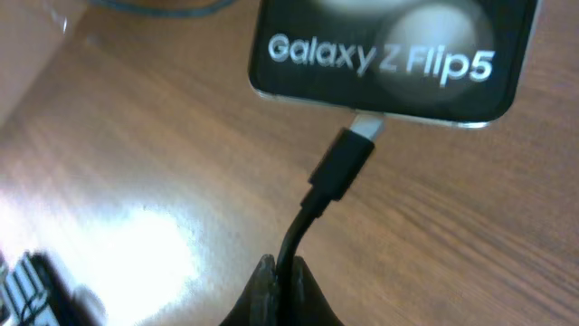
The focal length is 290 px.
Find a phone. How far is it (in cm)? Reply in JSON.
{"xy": [419, 59], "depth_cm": 7.4}
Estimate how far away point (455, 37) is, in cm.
7.2
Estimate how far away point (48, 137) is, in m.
0.55
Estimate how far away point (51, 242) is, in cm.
44.6
